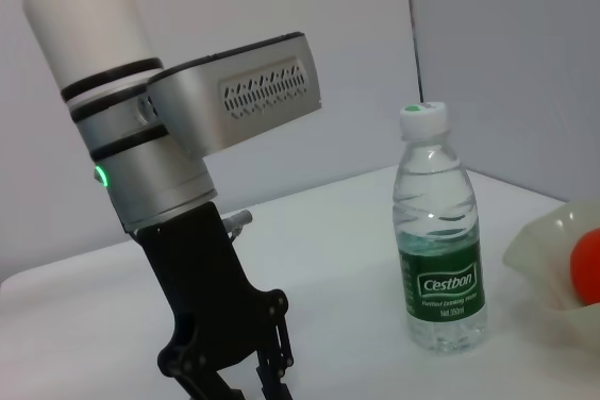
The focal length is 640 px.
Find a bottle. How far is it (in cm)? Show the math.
Pixel: (436, 206)
Edge pixels: (424, 103), (448, 351)
Apparent span = sqrt((448 - 424)^2 + (351 - 103)^2) = 249 px
True span ≈ 17.9 cm
Depth = focal length * true span / apparent span = 640 * 17.9 / 249 = 46.0 cm
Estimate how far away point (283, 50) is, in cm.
32.3
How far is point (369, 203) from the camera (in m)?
0.819
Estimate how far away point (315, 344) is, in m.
0.523
